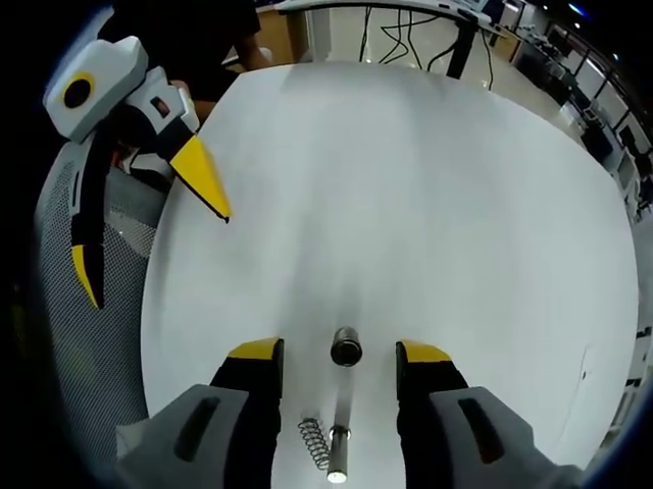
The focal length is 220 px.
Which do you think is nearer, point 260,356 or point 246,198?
point 260,356

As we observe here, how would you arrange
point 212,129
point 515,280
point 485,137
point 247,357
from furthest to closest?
1. point 212,129
2. point 485,137
3. point 515,280
4. point 247,357

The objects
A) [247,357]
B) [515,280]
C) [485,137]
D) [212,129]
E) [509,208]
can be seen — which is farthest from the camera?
[212,129]

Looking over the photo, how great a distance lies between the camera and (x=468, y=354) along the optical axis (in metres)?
0.137

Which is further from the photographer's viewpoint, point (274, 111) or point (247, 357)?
point (274, 111)

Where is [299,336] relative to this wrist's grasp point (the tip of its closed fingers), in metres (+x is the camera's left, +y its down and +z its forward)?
(0.030, 0.003, 0.024)

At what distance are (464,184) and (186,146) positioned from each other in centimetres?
22.8

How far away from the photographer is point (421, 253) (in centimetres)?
16.3

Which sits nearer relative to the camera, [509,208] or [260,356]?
[260,356]

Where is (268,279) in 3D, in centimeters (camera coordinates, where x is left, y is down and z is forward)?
(5.2, 2.4, 16.3)

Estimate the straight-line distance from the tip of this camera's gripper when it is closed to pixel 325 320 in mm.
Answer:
30

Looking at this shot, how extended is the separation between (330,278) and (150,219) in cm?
22.7

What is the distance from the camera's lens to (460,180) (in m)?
0.182

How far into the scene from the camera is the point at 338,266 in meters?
0.163

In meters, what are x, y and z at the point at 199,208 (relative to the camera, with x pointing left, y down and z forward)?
(0.138, -0.042, 0.187)

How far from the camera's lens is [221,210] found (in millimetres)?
97

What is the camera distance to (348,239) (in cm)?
16.9

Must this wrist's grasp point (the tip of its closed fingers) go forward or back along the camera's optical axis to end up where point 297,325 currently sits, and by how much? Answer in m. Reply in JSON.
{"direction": "forward", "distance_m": 0.026}

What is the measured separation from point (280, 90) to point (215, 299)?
28.1 centimetres

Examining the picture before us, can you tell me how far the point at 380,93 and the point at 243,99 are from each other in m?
0.195

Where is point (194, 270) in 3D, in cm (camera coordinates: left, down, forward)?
(12.9, 2.0, 16.8)

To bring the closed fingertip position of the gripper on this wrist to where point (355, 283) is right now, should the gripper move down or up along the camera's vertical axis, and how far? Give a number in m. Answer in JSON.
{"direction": "up", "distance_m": 0.036}

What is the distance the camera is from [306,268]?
16.4 centimetres

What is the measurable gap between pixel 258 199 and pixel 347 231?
8.6 cm

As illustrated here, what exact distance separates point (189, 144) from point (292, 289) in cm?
12.2

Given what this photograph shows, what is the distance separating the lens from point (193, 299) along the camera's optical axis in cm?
16.0

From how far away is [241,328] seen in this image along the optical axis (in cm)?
15.2
